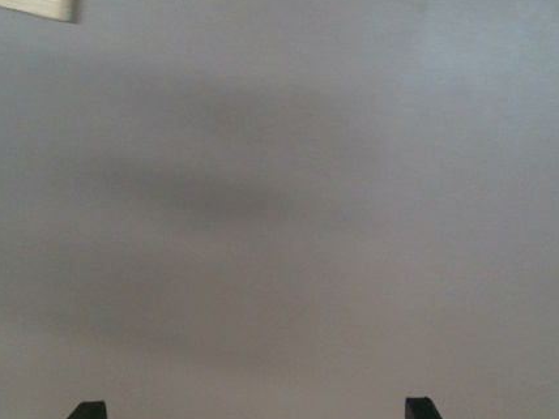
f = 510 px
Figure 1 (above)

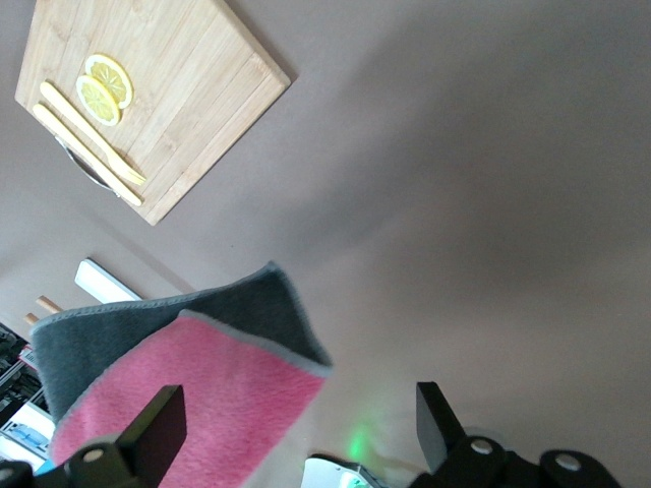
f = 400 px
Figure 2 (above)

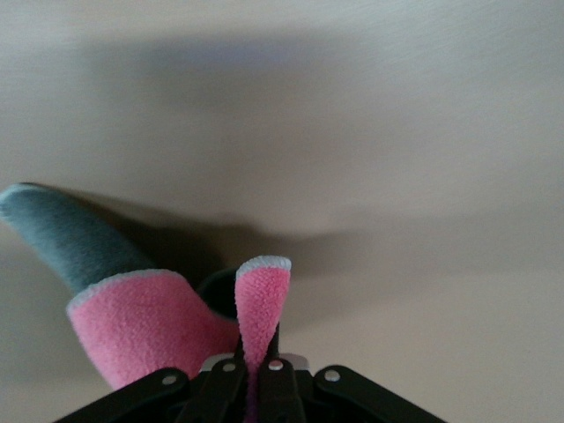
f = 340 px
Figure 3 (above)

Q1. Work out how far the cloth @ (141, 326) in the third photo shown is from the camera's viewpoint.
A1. 15.2 cm

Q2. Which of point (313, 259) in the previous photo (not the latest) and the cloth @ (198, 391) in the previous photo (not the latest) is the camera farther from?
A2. point (313, 259) in the previous photo (not the latest)

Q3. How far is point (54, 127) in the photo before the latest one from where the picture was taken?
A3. 51.1 cm

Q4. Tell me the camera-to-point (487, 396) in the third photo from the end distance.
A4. 53.7 cm

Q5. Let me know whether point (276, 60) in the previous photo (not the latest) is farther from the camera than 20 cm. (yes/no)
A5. yes

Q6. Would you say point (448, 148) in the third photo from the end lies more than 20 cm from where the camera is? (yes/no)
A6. yes

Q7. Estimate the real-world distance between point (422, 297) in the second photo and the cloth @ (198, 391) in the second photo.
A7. 32.7 cm

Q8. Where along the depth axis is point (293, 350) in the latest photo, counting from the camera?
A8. 24.1 cm

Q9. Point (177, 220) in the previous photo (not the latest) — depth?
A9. 56.4 cm

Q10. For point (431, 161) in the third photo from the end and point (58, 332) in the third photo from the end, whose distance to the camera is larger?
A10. point (58, 332) in the third photo from the end

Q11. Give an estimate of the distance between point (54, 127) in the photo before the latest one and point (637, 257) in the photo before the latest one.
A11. 68.3 cm

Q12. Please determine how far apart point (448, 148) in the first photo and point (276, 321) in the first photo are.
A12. 25.5 cm

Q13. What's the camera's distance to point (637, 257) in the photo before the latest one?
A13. 36.2 cm

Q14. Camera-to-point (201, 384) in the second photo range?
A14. 22.4 cm

